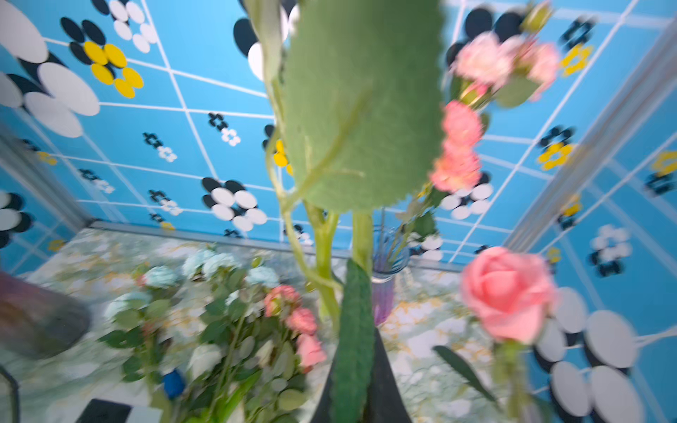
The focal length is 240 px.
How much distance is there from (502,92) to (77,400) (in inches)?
32.71

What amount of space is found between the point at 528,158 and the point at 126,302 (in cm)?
83.7

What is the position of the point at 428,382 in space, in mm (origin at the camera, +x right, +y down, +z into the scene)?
(153, 329, 475)

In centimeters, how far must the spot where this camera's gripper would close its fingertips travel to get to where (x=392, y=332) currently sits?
49.9

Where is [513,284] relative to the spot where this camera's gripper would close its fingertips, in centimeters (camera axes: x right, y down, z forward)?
(9.6, -0.8, 4.6)

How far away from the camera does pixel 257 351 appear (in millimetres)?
460

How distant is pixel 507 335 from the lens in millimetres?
141

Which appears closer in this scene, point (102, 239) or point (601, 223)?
point (601, 223)

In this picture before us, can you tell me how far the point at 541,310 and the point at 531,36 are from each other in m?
0.375

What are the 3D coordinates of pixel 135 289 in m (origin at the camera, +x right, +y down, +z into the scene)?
(-0.502, 0.179, 0.548)

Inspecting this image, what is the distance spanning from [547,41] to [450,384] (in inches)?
22.74

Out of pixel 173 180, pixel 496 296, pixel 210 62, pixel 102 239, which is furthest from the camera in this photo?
pixel 102 239

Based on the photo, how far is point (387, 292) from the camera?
47.3 centimetres

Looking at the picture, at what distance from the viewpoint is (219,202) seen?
62.7 cm

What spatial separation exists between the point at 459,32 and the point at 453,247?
0.476m

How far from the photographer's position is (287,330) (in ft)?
1.584

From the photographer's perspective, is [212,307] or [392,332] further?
[392,332]

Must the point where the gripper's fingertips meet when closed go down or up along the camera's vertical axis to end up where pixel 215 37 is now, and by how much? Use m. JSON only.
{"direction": "up", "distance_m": 0.307}

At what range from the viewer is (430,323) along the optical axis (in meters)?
0.556

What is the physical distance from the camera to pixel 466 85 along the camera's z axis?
0.311m

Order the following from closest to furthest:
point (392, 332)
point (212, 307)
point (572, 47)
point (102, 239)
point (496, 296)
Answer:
point (496, 296), point (572, 47), point (212, 307), point (392, 332), point (102, 239)

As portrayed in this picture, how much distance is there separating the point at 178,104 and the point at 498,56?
0.549 m

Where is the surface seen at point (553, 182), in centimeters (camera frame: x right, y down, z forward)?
(41.3, -4.7, 48.6)

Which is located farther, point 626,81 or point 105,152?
point 105,152

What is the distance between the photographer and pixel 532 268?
0.474 feet

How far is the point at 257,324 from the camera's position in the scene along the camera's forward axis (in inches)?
19.73

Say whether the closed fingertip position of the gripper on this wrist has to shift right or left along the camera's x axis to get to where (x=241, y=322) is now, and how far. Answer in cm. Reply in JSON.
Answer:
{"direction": "left", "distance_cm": 22.2}
